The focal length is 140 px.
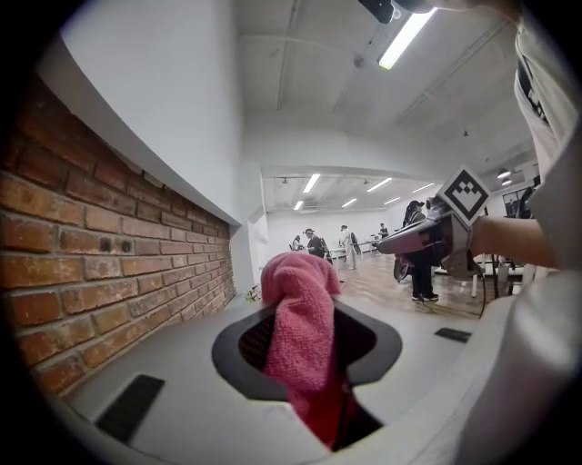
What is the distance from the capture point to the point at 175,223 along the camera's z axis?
0.49 metres

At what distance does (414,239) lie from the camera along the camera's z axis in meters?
0.17

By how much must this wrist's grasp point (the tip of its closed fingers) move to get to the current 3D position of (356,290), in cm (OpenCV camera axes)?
(119.0, 124.6, 249.4)

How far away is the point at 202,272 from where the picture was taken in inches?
26.22

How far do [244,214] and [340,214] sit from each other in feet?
14.94

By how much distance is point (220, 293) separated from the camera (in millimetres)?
851

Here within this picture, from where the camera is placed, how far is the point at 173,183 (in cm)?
37.2

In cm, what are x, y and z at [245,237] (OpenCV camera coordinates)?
(-51.8, 9.3, 130.4)

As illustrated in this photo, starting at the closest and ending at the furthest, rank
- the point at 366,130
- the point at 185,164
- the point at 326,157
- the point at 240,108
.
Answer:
the point at 185,164 → the point at 240,108 → the point at 326,157 → the point at 366,130

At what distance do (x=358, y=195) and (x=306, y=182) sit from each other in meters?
2.19

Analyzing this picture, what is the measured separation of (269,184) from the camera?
12.822 feet

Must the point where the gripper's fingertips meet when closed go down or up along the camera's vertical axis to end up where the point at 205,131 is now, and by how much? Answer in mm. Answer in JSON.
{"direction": "up", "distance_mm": 523}

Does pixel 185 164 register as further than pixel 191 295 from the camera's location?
No

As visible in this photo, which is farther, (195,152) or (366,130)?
(366,130)

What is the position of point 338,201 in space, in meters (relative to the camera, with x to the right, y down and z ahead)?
(1.536, -1.034, 5.088)

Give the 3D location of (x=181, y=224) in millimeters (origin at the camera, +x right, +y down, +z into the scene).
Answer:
(-547, -16, 529)

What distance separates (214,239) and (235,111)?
4.088 feet

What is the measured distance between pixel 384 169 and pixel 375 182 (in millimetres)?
2530

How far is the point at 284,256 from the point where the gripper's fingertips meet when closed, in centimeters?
3.6

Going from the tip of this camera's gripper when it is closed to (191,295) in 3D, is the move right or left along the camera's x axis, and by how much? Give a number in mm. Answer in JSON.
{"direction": "left", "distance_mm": 517}

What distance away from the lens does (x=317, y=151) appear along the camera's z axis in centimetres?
170.9

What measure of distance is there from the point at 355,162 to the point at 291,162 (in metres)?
0.94

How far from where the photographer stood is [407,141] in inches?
86.59

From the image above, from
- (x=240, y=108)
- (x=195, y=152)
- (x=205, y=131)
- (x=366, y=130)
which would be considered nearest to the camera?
(x=195, y=152)

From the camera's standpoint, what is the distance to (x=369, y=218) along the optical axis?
502.7cm

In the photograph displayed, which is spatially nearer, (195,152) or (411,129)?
(195,152)

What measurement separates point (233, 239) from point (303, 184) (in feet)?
10.86
